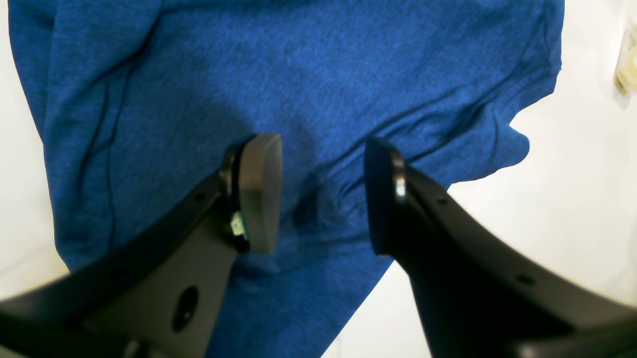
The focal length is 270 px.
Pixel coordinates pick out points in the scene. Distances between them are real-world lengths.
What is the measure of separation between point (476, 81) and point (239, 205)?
209 mm

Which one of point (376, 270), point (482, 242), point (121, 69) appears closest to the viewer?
point (482, 242)

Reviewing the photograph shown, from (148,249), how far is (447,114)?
20.9cm

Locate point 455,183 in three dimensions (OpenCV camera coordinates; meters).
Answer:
(0.113, 0.003, 0.227)

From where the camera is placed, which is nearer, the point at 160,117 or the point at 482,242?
the point at 482,242

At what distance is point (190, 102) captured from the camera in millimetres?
170

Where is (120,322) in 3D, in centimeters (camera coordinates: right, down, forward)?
(-3.6, 2.6, 4.9)

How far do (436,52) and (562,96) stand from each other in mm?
140

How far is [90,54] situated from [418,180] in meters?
0.19

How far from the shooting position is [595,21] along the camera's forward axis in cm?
24.5

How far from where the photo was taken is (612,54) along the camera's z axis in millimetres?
255

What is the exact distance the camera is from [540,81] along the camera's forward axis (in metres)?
0.23

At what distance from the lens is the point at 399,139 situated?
0.660 ft

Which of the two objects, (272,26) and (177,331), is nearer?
(177,331)

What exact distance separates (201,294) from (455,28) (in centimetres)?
23.9

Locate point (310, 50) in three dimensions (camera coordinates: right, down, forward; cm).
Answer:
(-0.6, -8.7, 18.5)

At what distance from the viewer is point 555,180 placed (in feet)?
0.83

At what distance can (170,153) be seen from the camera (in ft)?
0.56

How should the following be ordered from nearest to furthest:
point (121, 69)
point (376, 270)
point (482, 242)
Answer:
point (482, 242)
point (121, 69)
point (376, 270)

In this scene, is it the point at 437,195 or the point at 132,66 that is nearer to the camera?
the point at 437,195

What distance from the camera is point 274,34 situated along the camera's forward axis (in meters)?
0.18

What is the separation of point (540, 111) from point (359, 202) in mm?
188

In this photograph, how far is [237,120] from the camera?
0.584 ft
